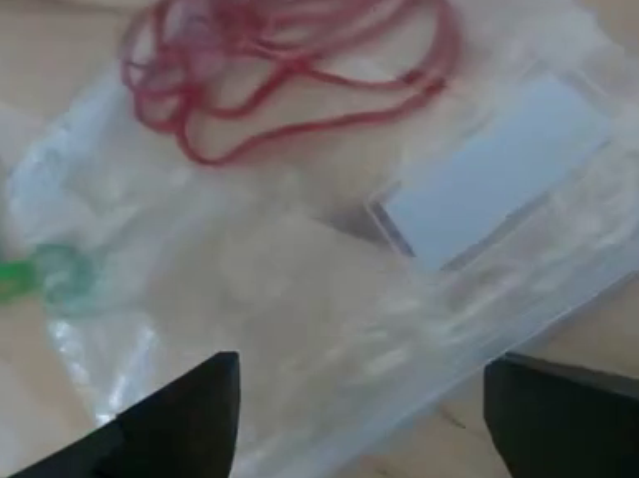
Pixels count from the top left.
How far off is the plastic bag near 312,259 from the hand's fingertips?
A: 2 centimetres
B: 4 centimetres
C: 8 centimetres
B

